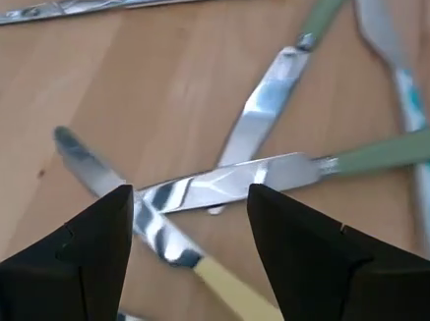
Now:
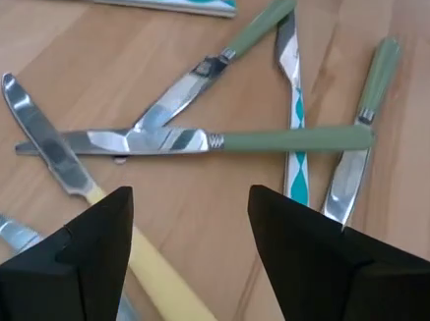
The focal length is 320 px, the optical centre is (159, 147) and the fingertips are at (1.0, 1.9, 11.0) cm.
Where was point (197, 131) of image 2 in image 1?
[296, 157]
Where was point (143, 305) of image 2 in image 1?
out of view
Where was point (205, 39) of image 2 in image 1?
[270, 26]
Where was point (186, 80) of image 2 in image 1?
[264, 86]
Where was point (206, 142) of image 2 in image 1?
[312, 170]
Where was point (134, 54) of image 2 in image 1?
[193, 67]
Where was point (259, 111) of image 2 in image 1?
[361, 109]
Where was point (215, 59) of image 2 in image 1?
[293, 50]
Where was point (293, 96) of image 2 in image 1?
[399, 81]
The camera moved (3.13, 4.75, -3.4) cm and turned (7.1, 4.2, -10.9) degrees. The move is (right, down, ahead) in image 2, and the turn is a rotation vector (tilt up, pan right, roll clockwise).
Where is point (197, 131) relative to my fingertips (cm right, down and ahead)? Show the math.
In image 1: (296, 157)
Lens distortion: small
Corrected for the turn = (296, 157) rotated by (-7.1, -4.2, 10.9) degrees = (263, 219)
Shift in y = 219 - 131 = 88 px
Pixels from centre = 219 - 147 = 72 px
Depth = (focal length · move down - pixels from centre · move ahead) / shift = (320 · 4.75 - 72 · (-3.4)) / 88 = (1520 - (-244.8)) / 88 = 1764.8 / 88 = 20.1 cm
Right of the camera = (x - centre x) · depth / focal length = (197 - 159) · 20.1 / 320 = 2.4 cm
Down from the camera = (y - centre y) · depth / focal length = (131 - 147) · 20.1 / 320 = -1.0 cm
From the fingertips = (right, down, depth) - fingertips = (2.4, -1.0, 20.1) - (1.0, 1.9, 11.0) = (1.4, -2.9, 9.1) cm
If I closed now, would that point be between the fingertips? no
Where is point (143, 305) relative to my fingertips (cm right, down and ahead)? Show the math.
In image 1: out of view, so can't triangulate
Depth ≈ 15.4 cm
Right of the camera = (x - centre x) · depth / focal length = (143 - 159) · 15.4 / 320 = -0.8 cm
Down from the camera = (y - centre y) · depth / focal length = (305 - 147) · 15.4 / 320 = 7.6 cm
From the fingertips = (right, down, depth) - fingertips = (-0.8, 7.6, 15.4) - (1.0, 1.9, 11.0) = (-1.8, 5.7, 4.4) cm
If I closed now, would that point be between the fingertips? no
